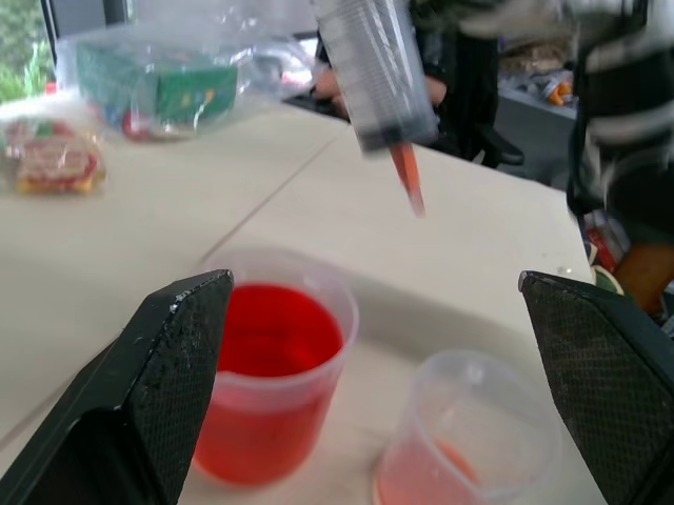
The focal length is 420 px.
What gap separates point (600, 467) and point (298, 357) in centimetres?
18.7

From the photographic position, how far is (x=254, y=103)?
2.134 feet

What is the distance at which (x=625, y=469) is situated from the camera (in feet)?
0.214

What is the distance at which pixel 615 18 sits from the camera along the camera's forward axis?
0.217 meters

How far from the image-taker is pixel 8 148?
1.257 ft

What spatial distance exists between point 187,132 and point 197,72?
3.08 inches

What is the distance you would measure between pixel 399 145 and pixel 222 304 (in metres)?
0.169

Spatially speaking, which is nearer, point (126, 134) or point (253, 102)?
point (126, 134)

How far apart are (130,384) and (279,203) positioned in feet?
1.390

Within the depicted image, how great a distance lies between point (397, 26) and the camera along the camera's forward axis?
21.3 centimetres

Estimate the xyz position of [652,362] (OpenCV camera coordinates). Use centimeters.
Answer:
(4.7, 1.6, 6.1)

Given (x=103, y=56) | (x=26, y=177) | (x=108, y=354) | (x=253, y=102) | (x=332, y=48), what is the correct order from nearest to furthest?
(x=108, y=354)
(x=332, y=48)
(x=26, y=177)
(x=103, y=56)
(x=253, y=102)

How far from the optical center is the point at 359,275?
38.5 centimetres

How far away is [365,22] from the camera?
0.692ft

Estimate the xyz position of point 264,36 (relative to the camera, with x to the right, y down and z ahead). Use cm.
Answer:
(-11.7, -35.0, 66.0)

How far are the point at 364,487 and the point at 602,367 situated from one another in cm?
20.8

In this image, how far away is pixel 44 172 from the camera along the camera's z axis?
1.284 ft

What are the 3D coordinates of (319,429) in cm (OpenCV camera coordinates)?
(-1.0, 10.2, 24.0)

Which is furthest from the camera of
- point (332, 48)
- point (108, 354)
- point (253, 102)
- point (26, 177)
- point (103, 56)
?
point (253, 102)

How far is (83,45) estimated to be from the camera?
0.491m

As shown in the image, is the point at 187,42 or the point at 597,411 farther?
the point at 187,42

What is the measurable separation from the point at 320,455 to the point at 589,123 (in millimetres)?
265

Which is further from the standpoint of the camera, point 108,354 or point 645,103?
point 645,103
